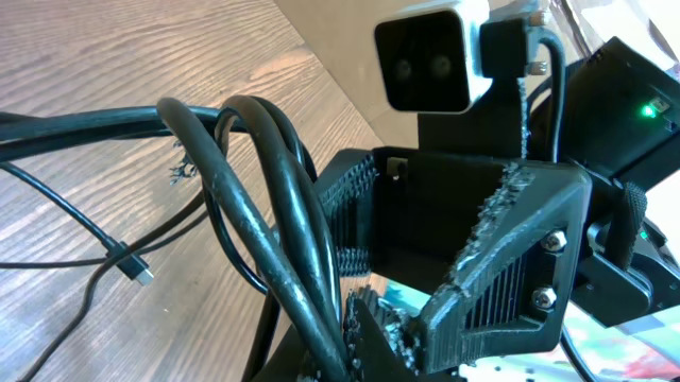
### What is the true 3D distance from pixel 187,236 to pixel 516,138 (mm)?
348 mm

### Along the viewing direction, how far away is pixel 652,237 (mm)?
202 mm

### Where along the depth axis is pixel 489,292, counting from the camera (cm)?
10.2 cm

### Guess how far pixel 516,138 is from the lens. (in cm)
14.1 cm

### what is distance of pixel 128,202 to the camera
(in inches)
13.7 in

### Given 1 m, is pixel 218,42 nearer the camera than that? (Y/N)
Y

